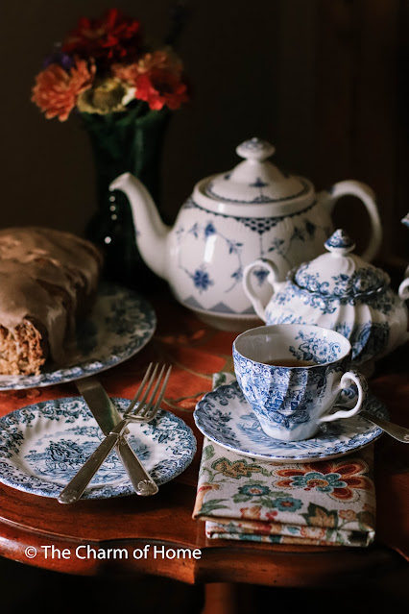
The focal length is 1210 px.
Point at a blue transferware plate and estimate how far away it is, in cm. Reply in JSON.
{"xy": [255, 443], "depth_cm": 93.5}
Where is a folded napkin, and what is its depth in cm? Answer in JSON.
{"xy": [285, 498], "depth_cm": 87.7}
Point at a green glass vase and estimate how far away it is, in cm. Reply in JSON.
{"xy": [113, 208], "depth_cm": 128.1}
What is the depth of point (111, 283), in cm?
128.9
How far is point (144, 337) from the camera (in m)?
1.155
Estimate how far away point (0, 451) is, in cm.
94.5
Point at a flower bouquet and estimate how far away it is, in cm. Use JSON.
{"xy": [116, 116], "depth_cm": 121.3}
